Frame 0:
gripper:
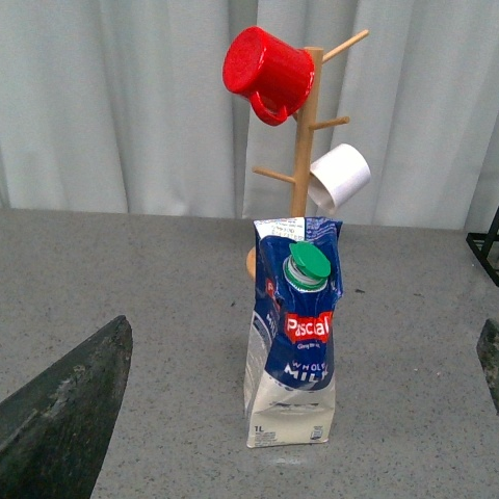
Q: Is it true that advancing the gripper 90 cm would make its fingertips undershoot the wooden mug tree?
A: No.
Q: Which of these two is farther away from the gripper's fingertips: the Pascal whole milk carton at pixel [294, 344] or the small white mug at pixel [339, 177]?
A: The small white mug.
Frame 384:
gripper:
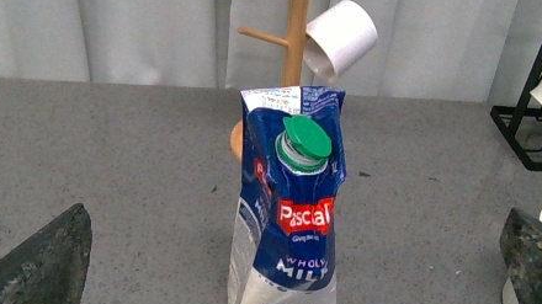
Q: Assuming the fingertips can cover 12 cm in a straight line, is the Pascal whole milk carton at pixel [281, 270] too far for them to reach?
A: Yes.
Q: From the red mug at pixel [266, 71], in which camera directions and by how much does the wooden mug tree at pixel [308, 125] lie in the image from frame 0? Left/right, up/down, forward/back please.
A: 4.8 cm right / 2.7 cm down / 8.0 cm forward.
